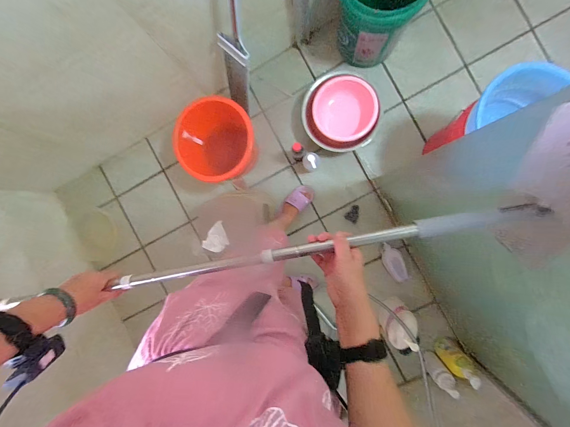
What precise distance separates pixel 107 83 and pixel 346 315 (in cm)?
121.0

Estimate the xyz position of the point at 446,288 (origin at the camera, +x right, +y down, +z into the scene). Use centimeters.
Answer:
(70.7, 32.7, 111.2)

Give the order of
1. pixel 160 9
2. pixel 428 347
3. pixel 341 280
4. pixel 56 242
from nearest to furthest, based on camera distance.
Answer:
pixel 341 280, pixel 160 9, pixel 428 347, pixel 56 242

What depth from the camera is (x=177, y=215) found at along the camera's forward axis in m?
1.356

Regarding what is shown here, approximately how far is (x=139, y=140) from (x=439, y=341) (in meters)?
1.703

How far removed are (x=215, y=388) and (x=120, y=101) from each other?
1.288 m

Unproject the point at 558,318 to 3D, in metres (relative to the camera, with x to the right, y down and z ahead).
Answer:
(0.616, 0.237, 0.573)

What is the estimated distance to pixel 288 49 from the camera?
3.846ft

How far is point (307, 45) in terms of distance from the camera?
117.7 centimetres

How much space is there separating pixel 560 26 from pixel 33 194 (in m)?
2.625

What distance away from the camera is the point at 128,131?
1.236m

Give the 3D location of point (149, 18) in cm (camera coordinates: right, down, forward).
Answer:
(-42.0, -60.6, 79.1)

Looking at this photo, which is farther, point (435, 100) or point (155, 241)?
point (155, 241)

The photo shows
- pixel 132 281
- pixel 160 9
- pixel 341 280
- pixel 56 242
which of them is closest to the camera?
pixel 341 280

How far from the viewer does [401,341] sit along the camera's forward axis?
0.979 metres

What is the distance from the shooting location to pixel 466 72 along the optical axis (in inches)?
44.16

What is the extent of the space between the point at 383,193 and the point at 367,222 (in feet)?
0.503

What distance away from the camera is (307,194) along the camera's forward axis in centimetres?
121.4

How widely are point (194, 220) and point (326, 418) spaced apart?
1.224 metres

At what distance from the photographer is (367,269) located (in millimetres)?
1360

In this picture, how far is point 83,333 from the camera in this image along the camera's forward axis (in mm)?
1166

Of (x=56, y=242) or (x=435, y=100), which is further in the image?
(x=56, y=242)
